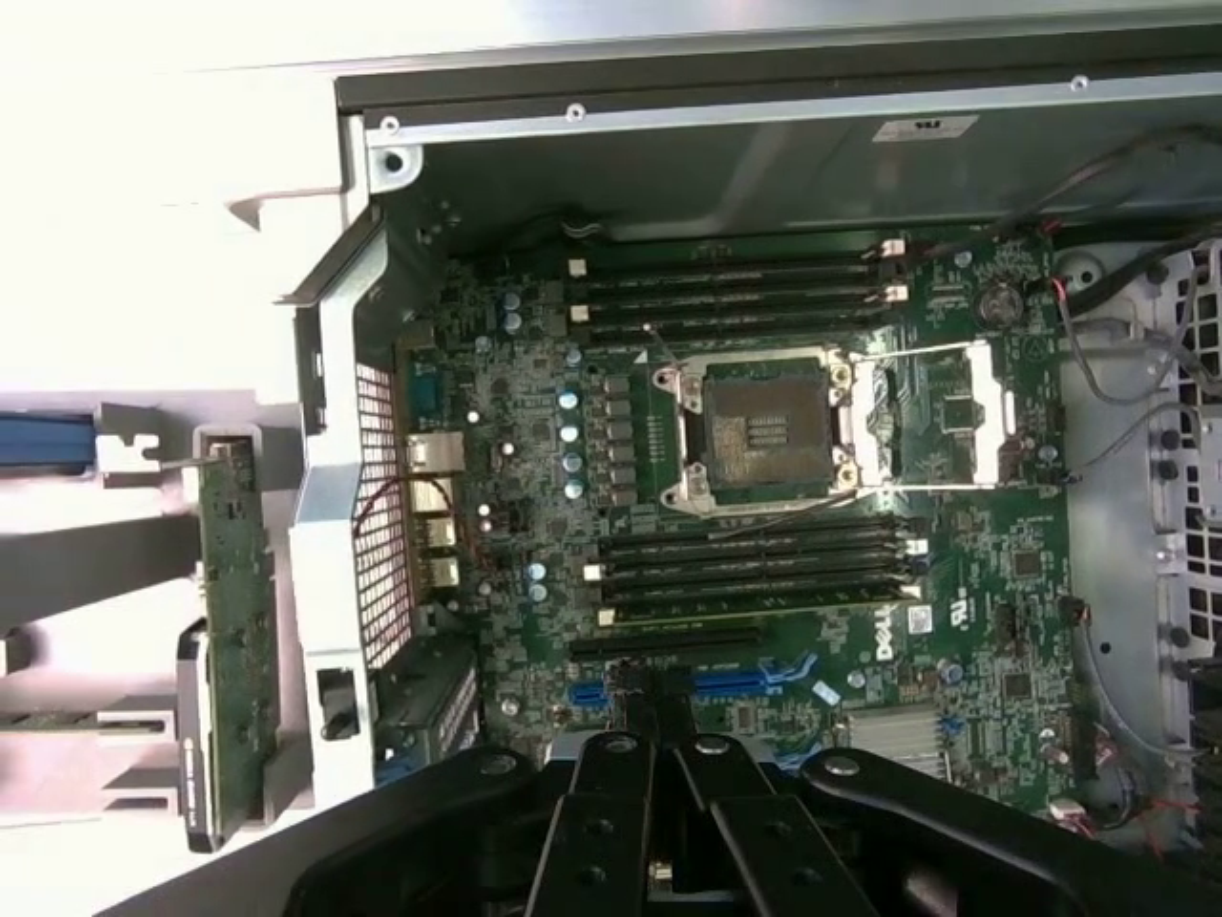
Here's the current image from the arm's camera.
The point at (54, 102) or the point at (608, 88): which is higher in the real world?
The one that's higher is the point at (608, 88).
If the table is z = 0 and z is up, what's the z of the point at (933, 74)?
The point at (933, 74) is 6.1in above the table.
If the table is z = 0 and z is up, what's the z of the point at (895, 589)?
Relative to the table, the height of the point at (895, 589) is 0.7in.
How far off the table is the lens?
The camera is 14.2in above the table.
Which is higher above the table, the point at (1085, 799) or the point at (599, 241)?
Of the point at (1085, 799) and the point at (599, 241), the point at (599, 241) is higher.
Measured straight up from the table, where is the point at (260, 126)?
The point at (260, 126) is 6.5in above the table.
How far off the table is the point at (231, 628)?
Relative to the table, the height of the point at (231, 628) is 2.3in.
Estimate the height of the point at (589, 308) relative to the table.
The point at (589, 308) is 0.9in above the table.
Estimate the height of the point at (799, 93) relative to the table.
Measured up from the table, the point at (799, 93) is at 6.2in.
